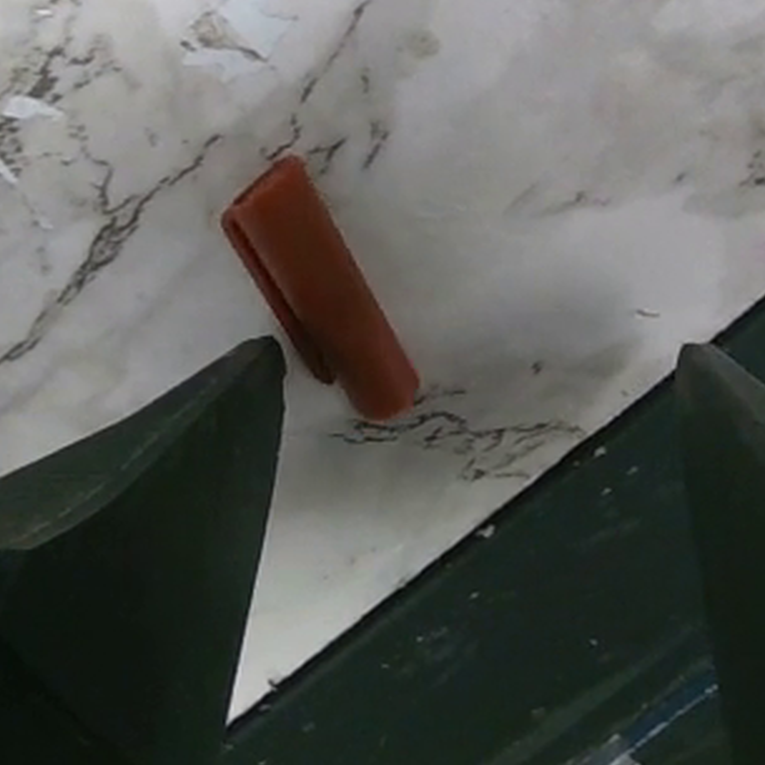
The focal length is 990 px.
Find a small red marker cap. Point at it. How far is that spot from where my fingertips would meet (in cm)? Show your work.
Where the fingertips would meet: pixel (477, 365), depth ~ 14.9 cm
Small red marker cap: pixel (282, 229), depth ~ 14.1 cm
Forward = object depth - fingertip depth = 14.1 - 14.9 = -0.8 cm
Right of the fingertips ~ -2.8 cm
Down from the fingertips ~ -2.0 cm
Distance = sqrt(forward**2 + right**2 + down**2) = sqrt((-0.8)**2 + (-2.8)**2 + (-2.0)**2) = 3.5 cm
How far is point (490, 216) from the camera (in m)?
0.15
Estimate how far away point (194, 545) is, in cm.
10.9
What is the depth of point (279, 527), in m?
0.17
